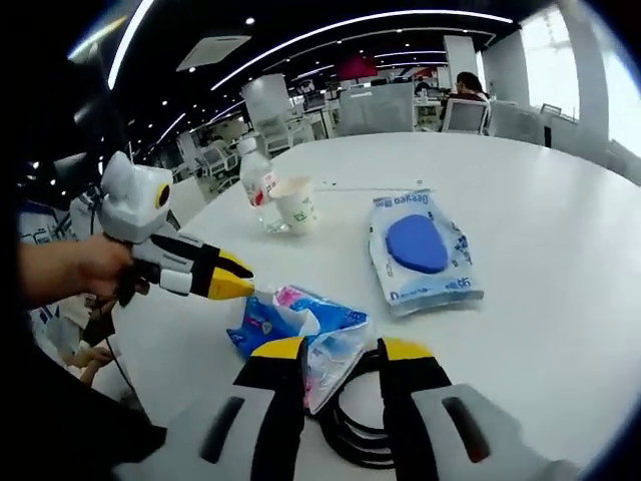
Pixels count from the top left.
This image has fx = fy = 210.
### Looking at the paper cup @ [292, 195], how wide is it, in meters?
0.059 m

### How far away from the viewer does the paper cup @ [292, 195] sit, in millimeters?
316 mm

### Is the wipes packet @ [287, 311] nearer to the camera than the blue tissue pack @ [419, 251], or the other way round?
the wipes packet

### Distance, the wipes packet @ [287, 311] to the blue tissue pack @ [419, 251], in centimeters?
17.9 cm

